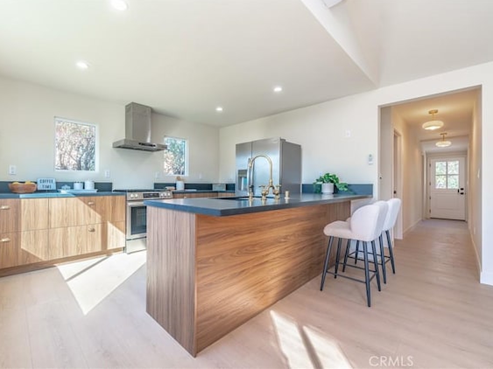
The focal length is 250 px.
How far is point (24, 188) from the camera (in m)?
2.865
